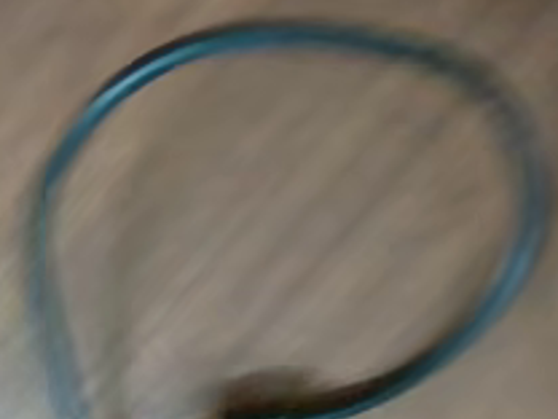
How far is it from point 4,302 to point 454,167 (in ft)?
0.444

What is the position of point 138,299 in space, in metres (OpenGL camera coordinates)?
(-0.041, -0.026, -0.248)

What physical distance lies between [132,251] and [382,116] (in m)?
0.079

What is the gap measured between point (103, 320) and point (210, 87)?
0.074m

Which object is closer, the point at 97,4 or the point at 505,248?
the point at 505,248

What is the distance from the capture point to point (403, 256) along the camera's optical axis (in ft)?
0.785

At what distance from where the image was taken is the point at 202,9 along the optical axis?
251mm

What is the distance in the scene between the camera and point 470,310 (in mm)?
236

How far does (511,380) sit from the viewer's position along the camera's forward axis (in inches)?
9.17

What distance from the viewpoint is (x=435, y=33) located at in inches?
9.53

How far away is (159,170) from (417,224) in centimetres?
7.4

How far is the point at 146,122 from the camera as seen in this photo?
0.251 m

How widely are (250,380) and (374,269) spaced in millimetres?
46

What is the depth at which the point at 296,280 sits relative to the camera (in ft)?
0.796

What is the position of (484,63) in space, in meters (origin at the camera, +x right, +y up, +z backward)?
(0.054, 0.038, -0.240)

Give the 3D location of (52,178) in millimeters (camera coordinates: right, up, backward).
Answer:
(-67, 9, -254)

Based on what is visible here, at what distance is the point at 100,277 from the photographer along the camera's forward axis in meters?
0.250

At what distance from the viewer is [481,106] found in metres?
0.239

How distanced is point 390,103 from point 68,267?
0.337 ft
